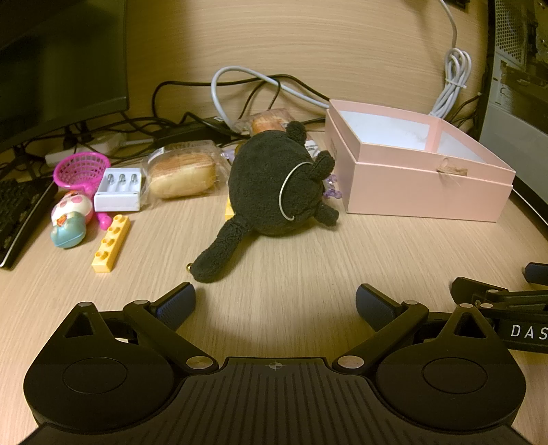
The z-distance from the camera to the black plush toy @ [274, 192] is 17.1 centimeters.
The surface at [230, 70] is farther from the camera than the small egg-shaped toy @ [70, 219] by 14.5 centimeters.
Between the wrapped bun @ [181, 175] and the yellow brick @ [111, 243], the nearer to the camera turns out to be the yellow brick.
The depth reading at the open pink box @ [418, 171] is 19.5 centimeters.
